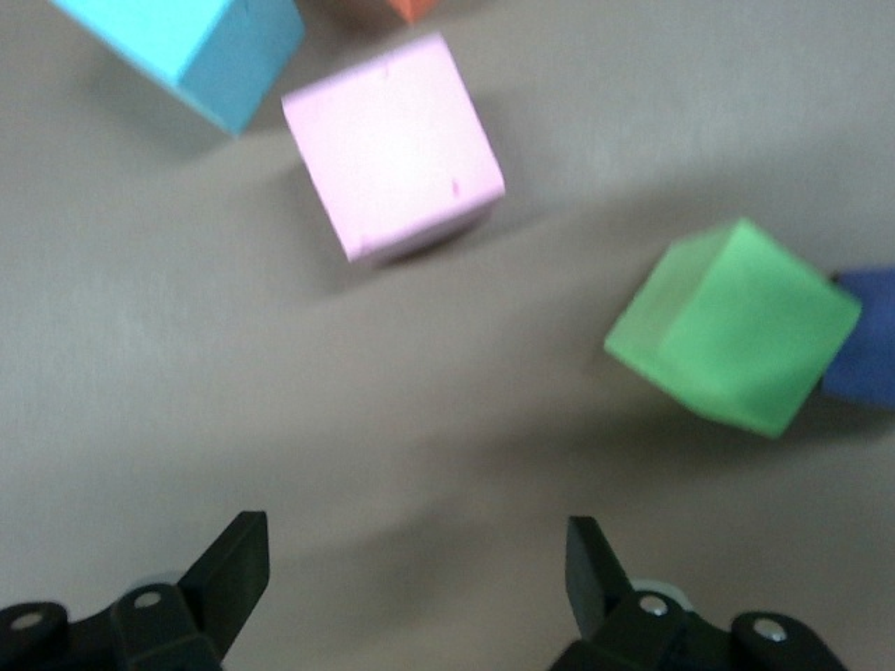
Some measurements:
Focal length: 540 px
Input: Robot self-check: advance 110 millimetres in gripper direction; still short of the blue cube at (859, 376)?
Output: No
Input: What is the lateral distance, with direction, from the gripper tips to the pink block at (389, 136)?
Output: Left 12 millimetres
Input: Figure out whether the light blue block at (218, 52) lies left or right of the hand.
Output: Left
Input: The pink block at (389, 136): does the gripper go up or down in its camera picture to point straight at it?
Output: Up
Input: sideways offset the blue cube at (859, 376) vs gripper
Output: Right 195 millimetres
Input: wrist cam: the light blue block at (218, 52) above or below the jaws' center line, how far
Output: Up 167 millimetres
Input: how far up or down should you move the gripper, in its own frame, to line up on the blue cube at (859, 376)?
Output: Up 39 millimetres
Input: Estimate depth: the light blue block at (218, 52).
Output: Roughly 202 millimetres
